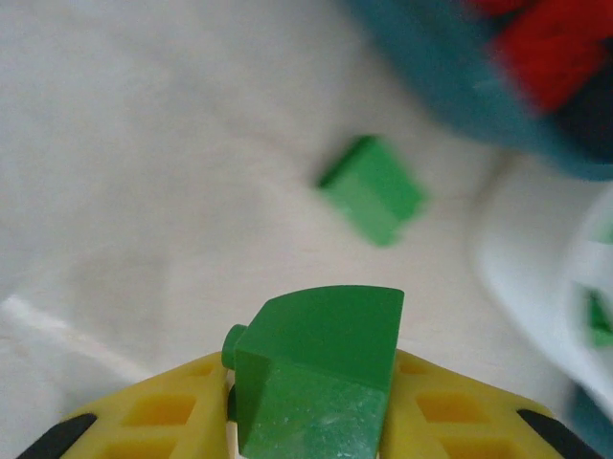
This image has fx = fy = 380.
Input: Find the depth of the green lego seen at (321, 331).
Options: 8.0 centimetres | 33.8 centimetres | 16.4 centimetres
Output: 8.0 centimetres
Input: depth from camera for the surface at (143, 370)
Options: 16.0 centimetres | 43.6 centimetres | 26.4 centimetres | 72.0 centimetres
Output: 16.0 centimetres
Input: If I'm looking through this camera, how far away is the surface at (337, 96)?
Options: 7.3 centimetres | 10.6 centimetres | 15.4 centimetres
Output: 15.4 centimetres
